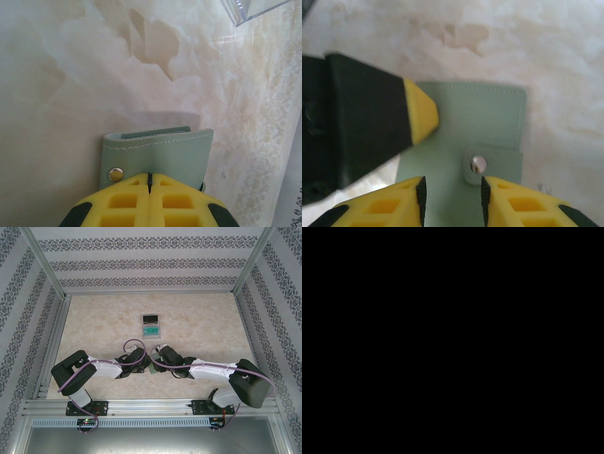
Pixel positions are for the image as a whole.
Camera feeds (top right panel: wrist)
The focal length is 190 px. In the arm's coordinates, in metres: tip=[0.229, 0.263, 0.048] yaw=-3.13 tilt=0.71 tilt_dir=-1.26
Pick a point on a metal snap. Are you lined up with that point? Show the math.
Metal snap: at (479, 164)
Where the gripper would land if lowered straight down: (464, 179)
Gap right in the image ~ 0.010 m
Gap up in the image ~ 0.010 m
Image right, in the arm's axes = (cos(yaw), sin(yaw)) = (cos(-3.13), sin(-3.13)) = (-1.000, -0.012)
Image up, in the arm's axes = (-sin(yaw), cos(yaw)) = (0.012, -1.000)
Move = gap right * image right + gap up * image up = 0.010 * (-1.000, -0.012) + 0.010 * (0.012, -1.000) = (-0.010, -0.010) m
Goal = tip + move = (0.229, 0.263) + (-0.010, -0.010) = (0.219, 0.253) m
Distance to move = sqrt((-0.010)**2 + (-0.010)**2) = 0.014 m
Lined up (within 0.02 m)? 0.014 < 0.02, so yes
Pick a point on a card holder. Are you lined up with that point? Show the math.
Card holder: at (486, 113)
Where the gripper would land if lowered straight down: (464, 179)
Gap right in the image ~ 0.016 m
Gap up in the image ~ 0.044 m
Image right, in the arm's axes = (cos(yaw), sin(yaw)) = (cos(-3.13), sin(-3.13)) = (-1.000, -0.012)
Image up, in the arm's axes = (-sin(yaw), cos(yaw)) = (0.012, -1.000)
Move = gap right * image right + gap up * image up = 0.016 * (-1.000, -0.012) + 0.044 * (0.012, -1.000) = (-0.015, -0.044) m
Goal = tip + move = (0.229, 0.263) + (-0.015, -0.044) = (0.214, 0.219) m
Distance to move = sqrt((-0.015)**2 + (-0.044)**2) = 0.046 m
Lined up (within 0.02 m)? 0.046 >= 0.02, so no
